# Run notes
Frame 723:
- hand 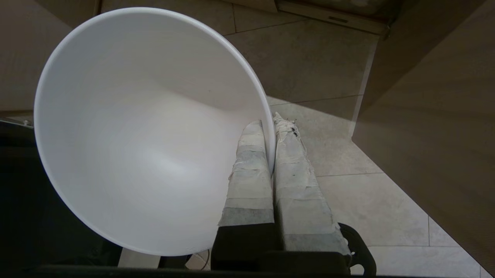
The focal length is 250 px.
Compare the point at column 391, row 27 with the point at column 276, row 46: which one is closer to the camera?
The point at column 391, row 27.

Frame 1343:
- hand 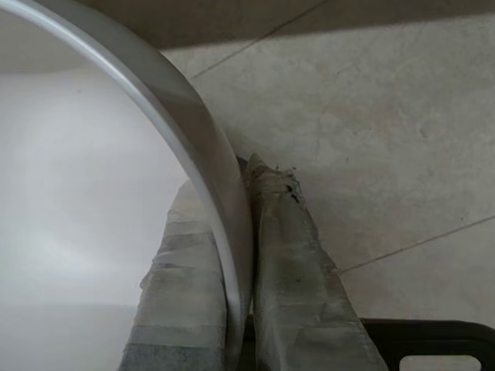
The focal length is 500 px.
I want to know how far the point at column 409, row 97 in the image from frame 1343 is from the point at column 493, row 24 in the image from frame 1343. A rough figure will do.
Approx. 0.11 m.

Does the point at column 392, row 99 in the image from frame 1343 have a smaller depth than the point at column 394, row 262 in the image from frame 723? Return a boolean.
True

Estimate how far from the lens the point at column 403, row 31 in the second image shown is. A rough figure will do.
Approx. 0.60 m.

